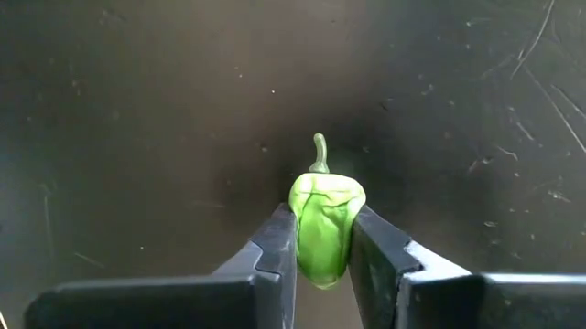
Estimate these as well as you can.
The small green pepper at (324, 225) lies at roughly 4 inches from the camera.
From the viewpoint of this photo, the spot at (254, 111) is 4 inches away.
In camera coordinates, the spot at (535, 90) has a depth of 4 inches.
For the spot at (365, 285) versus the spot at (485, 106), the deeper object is the spot at (485, 106).
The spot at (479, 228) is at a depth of 4 inches.
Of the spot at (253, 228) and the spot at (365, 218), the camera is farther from the spot at (253, 228).
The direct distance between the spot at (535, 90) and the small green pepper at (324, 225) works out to 3 inches.
